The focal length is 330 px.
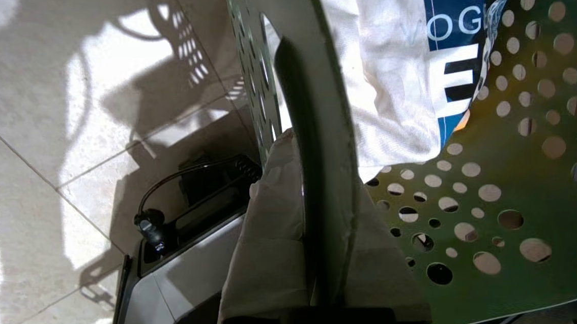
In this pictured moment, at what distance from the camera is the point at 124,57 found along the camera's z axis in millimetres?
516

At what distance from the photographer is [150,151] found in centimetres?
58.9

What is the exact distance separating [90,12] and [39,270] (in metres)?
0.465

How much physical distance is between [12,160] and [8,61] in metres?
0.154

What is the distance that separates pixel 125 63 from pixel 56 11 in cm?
11.2

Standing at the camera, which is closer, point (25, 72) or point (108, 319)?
point (25, 72)

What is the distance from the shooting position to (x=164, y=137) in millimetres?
590

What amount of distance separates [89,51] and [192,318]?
1.396 ft

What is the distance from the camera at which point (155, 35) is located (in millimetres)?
523

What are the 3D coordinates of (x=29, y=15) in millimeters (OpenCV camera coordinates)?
(-367, -208, 445)

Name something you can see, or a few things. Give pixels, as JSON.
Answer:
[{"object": "white garment", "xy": [386, 79]}]

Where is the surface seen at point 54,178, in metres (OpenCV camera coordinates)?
(-0.396, 0.028, 0.534)

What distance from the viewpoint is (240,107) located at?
0.625 m

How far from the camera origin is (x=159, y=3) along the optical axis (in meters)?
0.507

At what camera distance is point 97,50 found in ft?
1.629

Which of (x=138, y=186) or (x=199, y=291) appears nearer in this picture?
(x=199, y=291)

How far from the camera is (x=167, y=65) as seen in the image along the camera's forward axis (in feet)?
1.795
